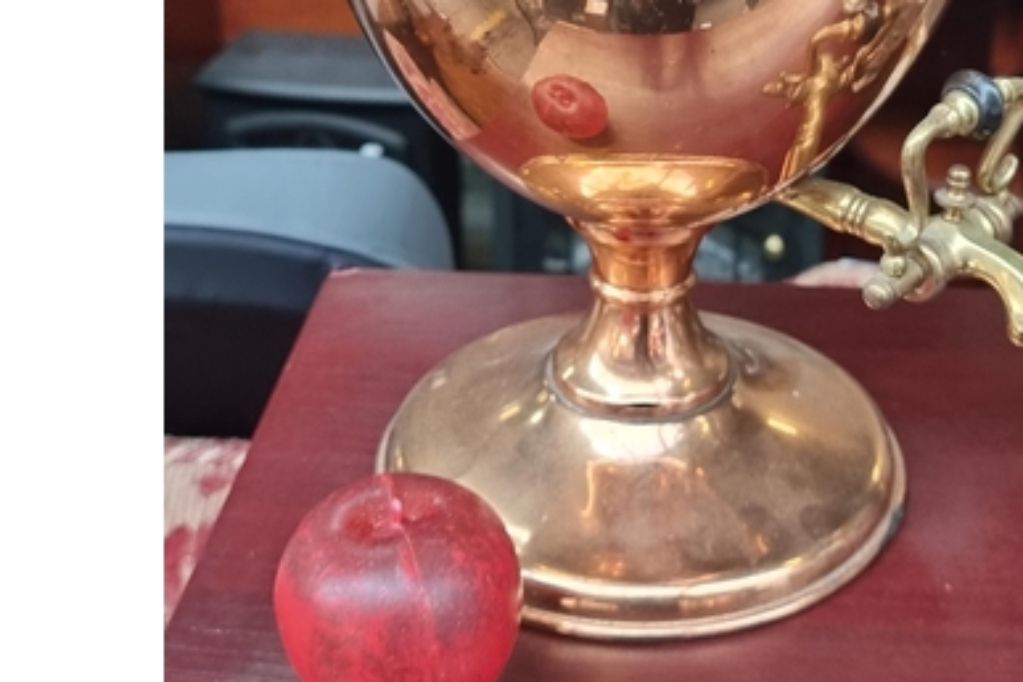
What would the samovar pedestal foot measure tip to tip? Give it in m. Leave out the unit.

0.202

